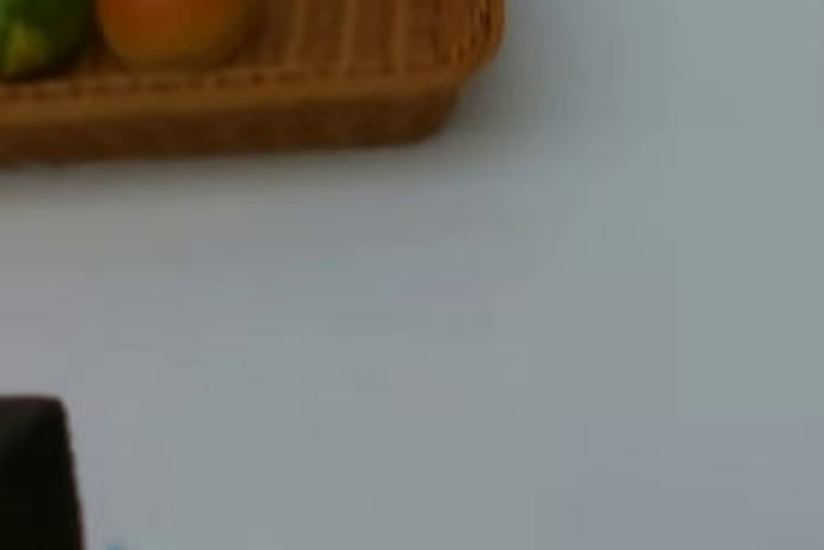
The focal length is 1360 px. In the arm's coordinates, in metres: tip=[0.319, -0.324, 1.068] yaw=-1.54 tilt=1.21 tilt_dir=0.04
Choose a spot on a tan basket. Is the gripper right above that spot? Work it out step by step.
Tan basket: at (378, 77)
Where the gripper would land: below the picture
Error right in the picture: about -0.063 m
Error up in the picture: about 0.345 m
Picture right, in the arm's axes = (cos(yaw), sin(yaw)) = (cos(-1.54), sin(-1.54)) = (0.031, -1.000)
Picture up, in the arm's axes = (-sin(yaw), cos(yaw)) = (1.000, 0.031)
Move = error right * picture right + error up * picture up = -0.063 * (0.031, -1.000) + 0.345 * (1.000, 0.031) = (0.343, 0.074) m
Goal = tip + move = (0.319, -0.324) + (0.343, 0.074) = (0.662, -0.250) m
Distance to move = sqrt(0.343^2 + 0.074^2) = 0.351 m
Lined up (within 0.02 m)? 0.351 >= 0.02, so no
